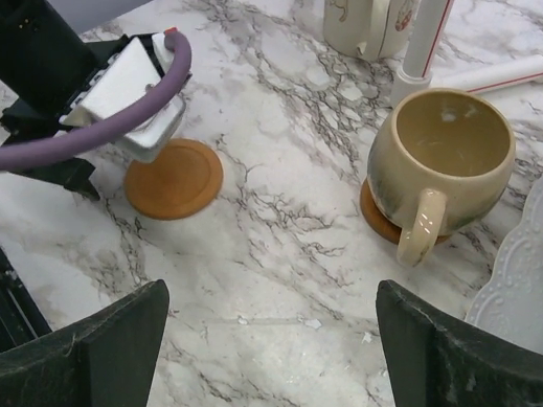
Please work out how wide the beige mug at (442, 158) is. approx. 108 millimeters
